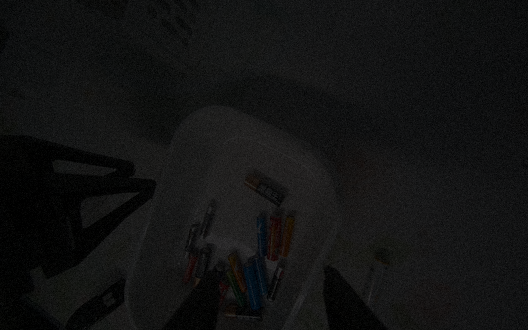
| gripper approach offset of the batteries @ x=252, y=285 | 79 millimeters. |
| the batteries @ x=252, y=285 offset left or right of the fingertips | Left: 17 millimeters. |
